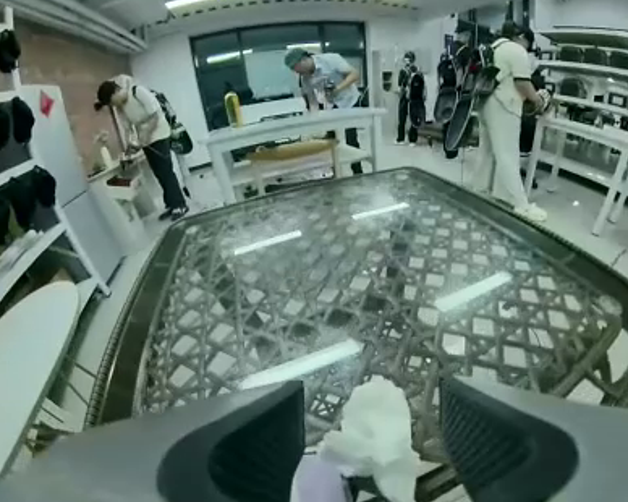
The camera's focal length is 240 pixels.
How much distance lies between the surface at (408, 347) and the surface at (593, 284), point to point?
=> The distance is about 259 mm.
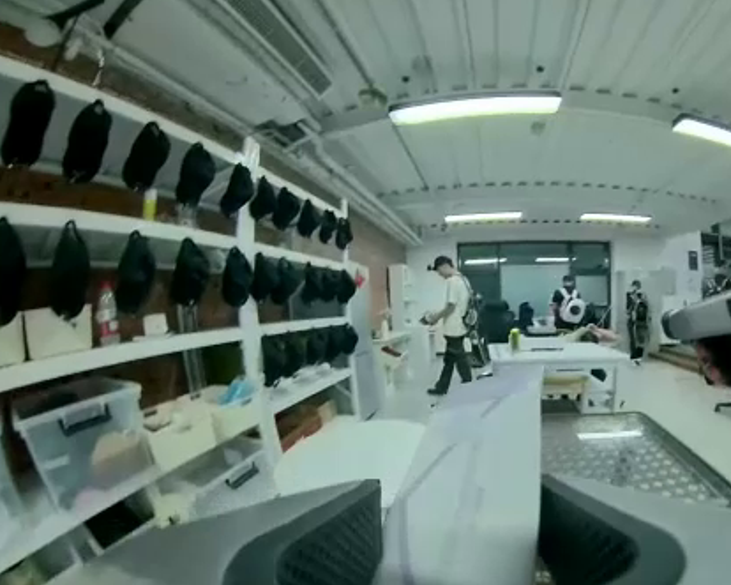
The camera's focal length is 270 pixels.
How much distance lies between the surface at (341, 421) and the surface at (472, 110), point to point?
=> The distance is about 2541 mm.
